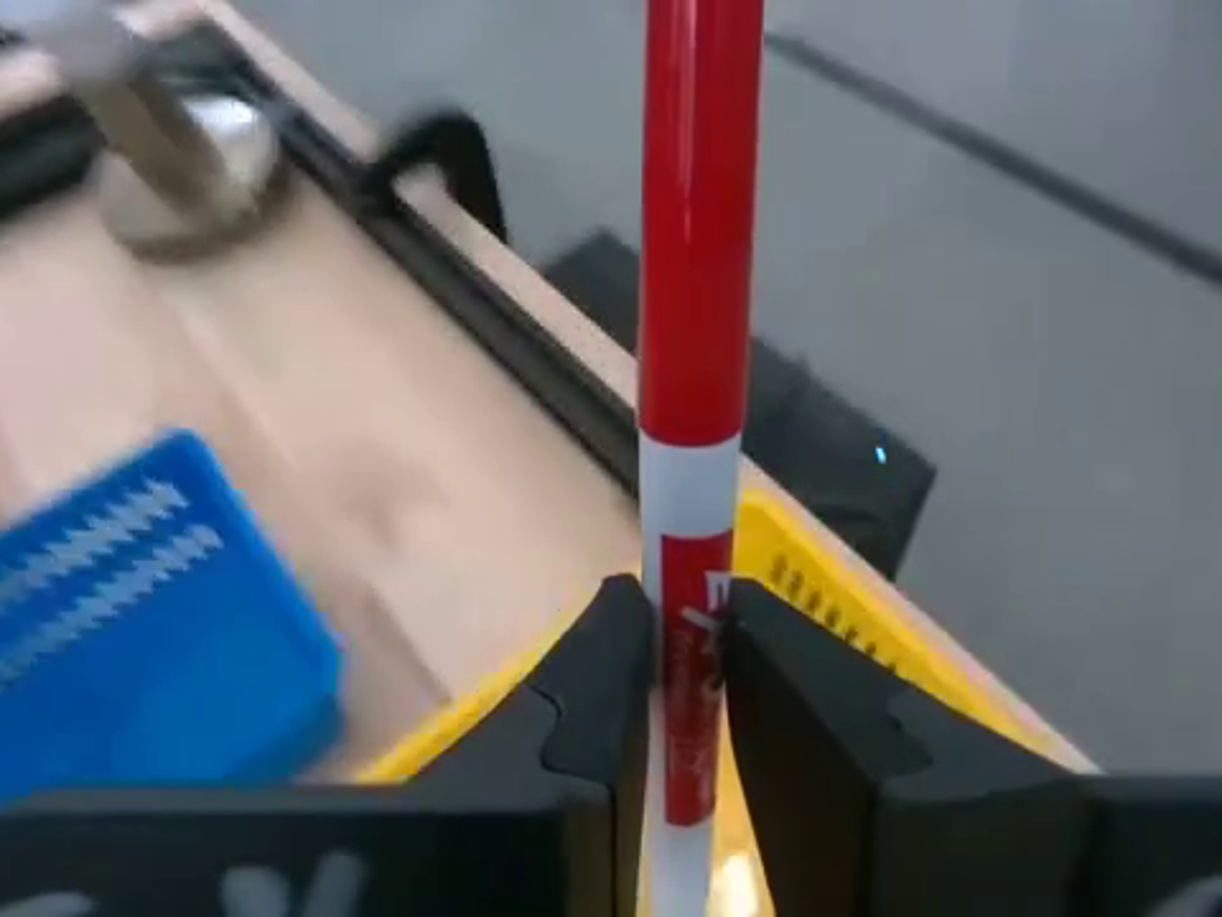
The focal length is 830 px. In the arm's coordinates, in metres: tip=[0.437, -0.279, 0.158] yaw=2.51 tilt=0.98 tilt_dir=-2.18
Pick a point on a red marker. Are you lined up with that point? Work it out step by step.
Red marker: at (696, 230)
Going straight down, the gripper lands at: (683, 602)
Error right in the picture: about 0.000 m
Error up in the picture: about 0.014 m
Picture right, in the arm's axes = (cos(yaw), sin(yaw)) = (cos(2.51), sin(2.51)) = (-0.807, 0.590)
Picture up, in the arm's axes = (-sin(yaw), cos(yaw)) = (-0.590, -0.807)
Move = error right * picture right + error up * picture up = 0.000 * (-0.807, 0.590) + 0.014 * (-0.590, -0.807) = (-0.008, -0.011) m
Goal = tip + move = (0.437, -0.279) + (-0.008, -0.011) = (0.429, -0.290) m
Distance to move = sqrt((-0.008)^2 + (-0.011)^2) = 0.014 m
Lined up (within 0.02 m)? 0.014 < 0.02, so yes
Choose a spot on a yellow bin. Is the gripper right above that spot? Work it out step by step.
Yellow bin: at (869, 625)
Going straight down, the gripper lands at: (683, 602)
Error right in the picture: about 0.058 m
Error up in the picture: about 0.046 m, after correcting for the viewing angle (in raw pixels, the point is below the landing spot)
Picture right, in the arm's axes = (cos(yaw), sin(yaw)) = (cos(2.51), sin(2.51)) = (-0.807, 0.590)
Picture up, in the arm's axes = (-sin(yaw), cos(yaw)) = (-0.590, -0.807)
Move = error right * picture right + error up * picture up = 0.058 * (-0.807, 0.590) + 0.046 * (-0.590, -0.807) = (-0.074, -0.003) m
Goal = tip + move = (0.437, -0.279) + (-0.074, -0.003) = (0.363, -0.282) m
Distance to move = sqrt((-0.074)^2 + (-0.003)^2) = 0.074 m
Lined up (within 0.02 m)? 0.074 >= 0.02, so no
